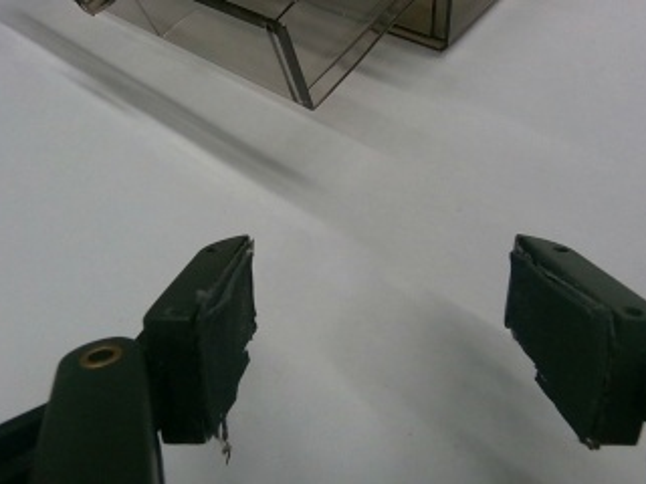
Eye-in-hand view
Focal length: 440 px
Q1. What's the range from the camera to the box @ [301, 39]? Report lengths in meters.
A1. 0.121m.

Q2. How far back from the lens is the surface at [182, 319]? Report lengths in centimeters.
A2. 6.6cm.

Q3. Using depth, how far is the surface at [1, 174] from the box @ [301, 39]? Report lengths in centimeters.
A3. 14.9cm.

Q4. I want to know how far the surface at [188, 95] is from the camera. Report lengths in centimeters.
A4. 19.8cm.

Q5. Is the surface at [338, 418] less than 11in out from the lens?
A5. Yes.

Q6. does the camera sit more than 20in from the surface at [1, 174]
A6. No.

